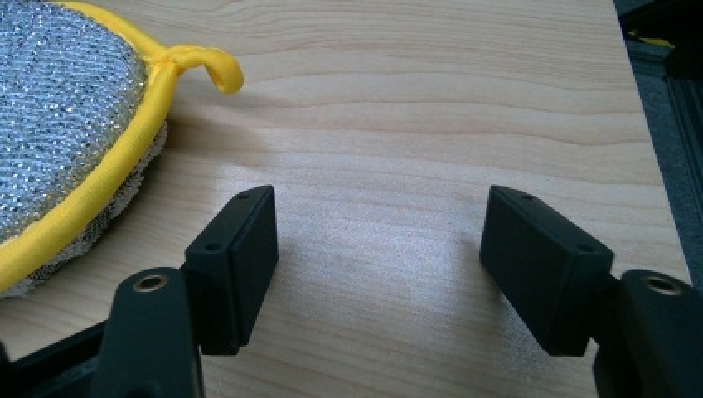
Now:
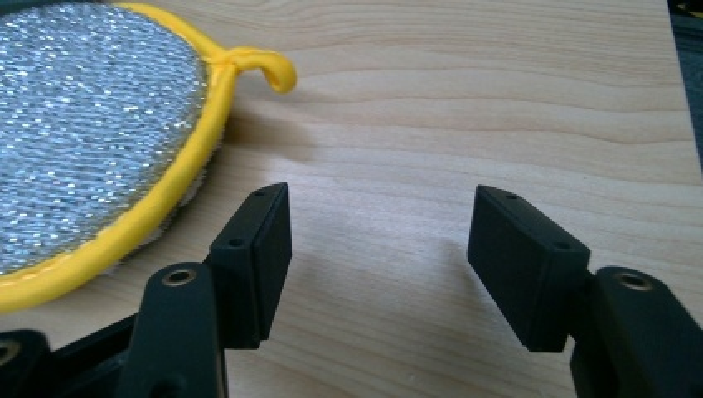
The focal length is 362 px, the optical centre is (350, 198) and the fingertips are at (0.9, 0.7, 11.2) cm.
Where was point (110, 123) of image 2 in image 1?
[26, 123]
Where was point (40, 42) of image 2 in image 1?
out of view
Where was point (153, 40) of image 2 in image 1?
[85, 37]
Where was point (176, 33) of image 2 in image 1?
[112, 31]
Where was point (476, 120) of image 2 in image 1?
[436, 123]
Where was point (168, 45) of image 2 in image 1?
[101, 42]
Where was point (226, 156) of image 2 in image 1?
[168, 163]
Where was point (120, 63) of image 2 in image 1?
[44, 60]
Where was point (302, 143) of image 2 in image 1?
[253, 149]
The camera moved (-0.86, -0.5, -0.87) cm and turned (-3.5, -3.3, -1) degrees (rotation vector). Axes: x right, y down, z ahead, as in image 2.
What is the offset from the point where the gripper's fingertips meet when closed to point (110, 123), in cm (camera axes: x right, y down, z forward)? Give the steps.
In image 1: (26, 123)
Lens distortion: small
Corrected for the turn = (26, 123) rotated by (3.5, 3.3, 1) degrees = (59, 98)
Shift in x = 59 − 110 = -51 px
Pixels from centre = 59 − 350 = -291 px
Depth = (focal length × move right − pixels from centre × move ahead) ÷ shift = (362 × (-0.86) − (-291) × (-0.87)) ÷ (-51) = (-311.32 − 253.17) ÷ (-51) = -564.49 ÷ (-51) = 11.1 cm
Right of the camera = (x − centre x) × depth ÷ focal length = (110 − 350) × 11.1 ÷ 362 = -7.4 cm
Down from the camera = (y − centre y) × depth ÷ focal length = (123 − 198) × 11.1 ÷ 362 = -2.3 cm
From the fingertips = (right, down, depth) − fingertips = (-7.4, -2.3, 11.1) − (0.9, 0.7, 11.2) = (-8.3, -3.0, -0.1) cm
Between the fingers? no
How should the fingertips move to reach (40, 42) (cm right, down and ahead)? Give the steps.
In image 1: out of view, so can't triangulate
Depth ≈ 12.5 cm
Right of the camera = (x − centre x) × depth ÷ focal length = (40 − 350) × 12.5 ÷ 362 = -10.7 cm
Down from the camera = (y − centre y) × depth ÷ focal length = (42 − 198) × 12.5 ÷ 362 = -5.4 cm
From the fingertips = (right, down, depth) − fingertips = (-10.7, -5.4, 12.5) − (0.9, 0.7, 11.2) = (-11.6, -6.1, 1.3) cm
Between the fingers? no
